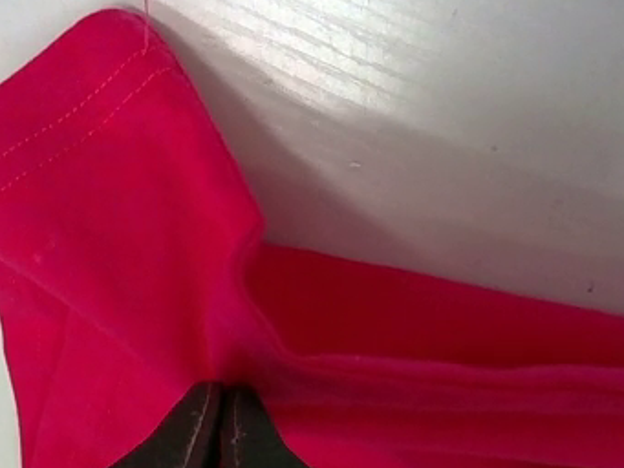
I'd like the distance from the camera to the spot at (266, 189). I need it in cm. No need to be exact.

18 cm

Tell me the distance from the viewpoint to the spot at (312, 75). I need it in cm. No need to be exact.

16 cm

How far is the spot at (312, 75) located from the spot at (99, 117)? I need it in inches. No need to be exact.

2 in

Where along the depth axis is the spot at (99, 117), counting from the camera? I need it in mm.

177 mm

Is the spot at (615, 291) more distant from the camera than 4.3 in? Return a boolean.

true

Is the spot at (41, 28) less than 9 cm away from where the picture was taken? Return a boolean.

false

